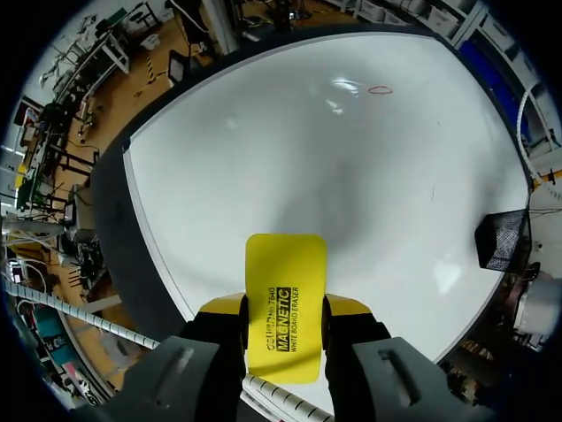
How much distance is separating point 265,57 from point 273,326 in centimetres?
33.1

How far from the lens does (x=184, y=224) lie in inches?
7.62

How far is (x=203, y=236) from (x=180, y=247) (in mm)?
33

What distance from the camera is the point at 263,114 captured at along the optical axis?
0.20 m

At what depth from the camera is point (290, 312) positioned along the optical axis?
0.296ft

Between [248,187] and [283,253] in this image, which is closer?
[283,253]

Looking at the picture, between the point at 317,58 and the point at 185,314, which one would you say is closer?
the point at 185,314

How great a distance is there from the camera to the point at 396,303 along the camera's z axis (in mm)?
168

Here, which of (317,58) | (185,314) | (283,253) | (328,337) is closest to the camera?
(328,337)

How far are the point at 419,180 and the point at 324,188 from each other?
0.421 ft

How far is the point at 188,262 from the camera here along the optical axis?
0.19 m

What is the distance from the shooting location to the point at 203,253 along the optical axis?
0.19m

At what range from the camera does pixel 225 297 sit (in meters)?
0.09

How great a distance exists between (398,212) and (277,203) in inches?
5.37

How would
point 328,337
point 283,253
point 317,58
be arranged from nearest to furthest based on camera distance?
1. point 328,337
2. point 283,253
3. point 317,58

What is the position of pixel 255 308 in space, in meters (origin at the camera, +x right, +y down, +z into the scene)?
(-0.014, 0.053, 0.092)

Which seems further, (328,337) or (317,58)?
(317,58)

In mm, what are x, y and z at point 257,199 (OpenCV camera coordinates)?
(-24, -12, 191)

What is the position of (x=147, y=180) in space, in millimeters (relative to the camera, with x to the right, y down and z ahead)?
(-182, -42, 205)

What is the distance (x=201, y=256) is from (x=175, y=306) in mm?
82

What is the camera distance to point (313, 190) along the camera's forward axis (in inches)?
7.44

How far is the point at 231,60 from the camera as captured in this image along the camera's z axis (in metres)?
0.22

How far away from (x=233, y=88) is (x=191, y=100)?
6.5 cm
